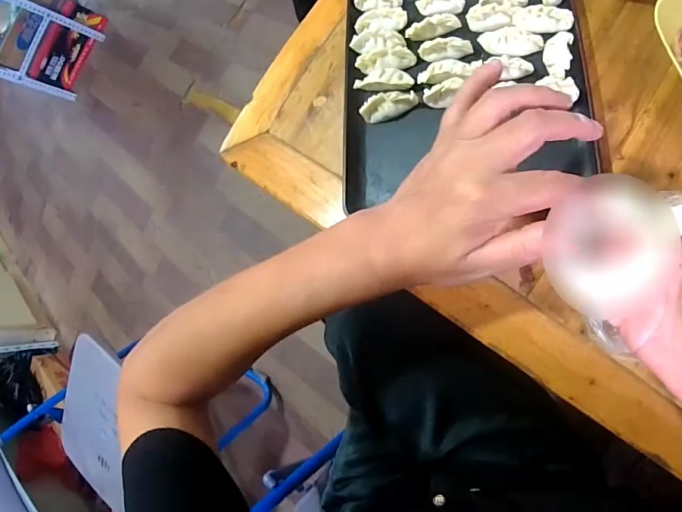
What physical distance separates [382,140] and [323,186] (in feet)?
0.24

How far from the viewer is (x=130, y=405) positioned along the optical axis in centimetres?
30.5

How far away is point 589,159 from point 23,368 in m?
1.91

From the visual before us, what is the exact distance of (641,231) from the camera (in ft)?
0.78

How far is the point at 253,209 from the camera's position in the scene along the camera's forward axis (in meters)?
1.26

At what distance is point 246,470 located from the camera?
4.270 feet

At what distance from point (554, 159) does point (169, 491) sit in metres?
0.38

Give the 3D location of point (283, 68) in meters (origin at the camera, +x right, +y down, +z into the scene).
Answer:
(-0.072, -0.211, 0.497)

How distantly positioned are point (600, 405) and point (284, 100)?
17.21 inches

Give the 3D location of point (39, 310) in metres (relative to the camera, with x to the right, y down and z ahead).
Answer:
(-1.362, 0.187, 1.747)

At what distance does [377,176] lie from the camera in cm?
42.9

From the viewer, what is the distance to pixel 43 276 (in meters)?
1.77

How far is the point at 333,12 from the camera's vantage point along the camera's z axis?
47.5 centimetres

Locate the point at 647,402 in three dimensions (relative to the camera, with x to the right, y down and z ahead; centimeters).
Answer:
(25.4, 12.1, 31.4)

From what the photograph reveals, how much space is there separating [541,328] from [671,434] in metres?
0.15

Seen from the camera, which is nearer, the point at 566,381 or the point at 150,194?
the point at 566,381

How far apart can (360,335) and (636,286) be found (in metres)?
0.26

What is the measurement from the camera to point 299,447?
46.98 inches

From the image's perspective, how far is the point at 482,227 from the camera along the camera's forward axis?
0.24 m
